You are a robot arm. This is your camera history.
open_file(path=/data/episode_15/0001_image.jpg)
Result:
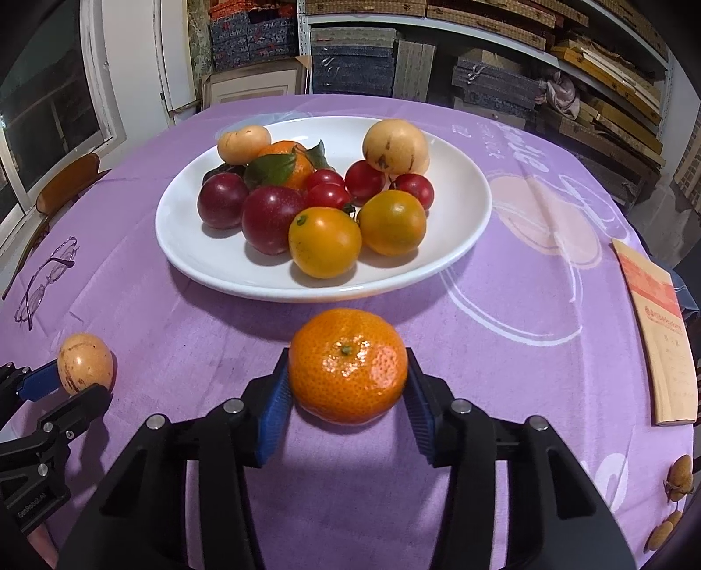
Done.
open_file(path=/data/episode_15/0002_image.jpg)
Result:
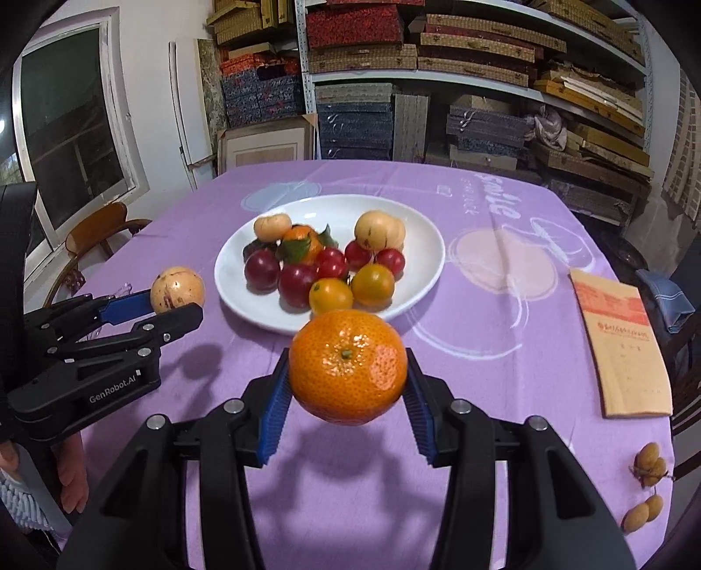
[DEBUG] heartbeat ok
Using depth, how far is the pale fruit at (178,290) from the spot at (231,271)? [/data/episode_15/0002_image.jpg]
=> approximately 137mm
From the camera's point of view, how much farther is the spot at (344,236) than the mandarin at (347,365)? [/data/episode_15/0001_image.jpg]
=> approximately 36mm
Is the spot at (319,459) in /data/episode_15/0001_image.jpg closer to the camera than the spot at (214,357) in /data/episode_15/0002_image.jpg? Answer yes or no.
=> yes
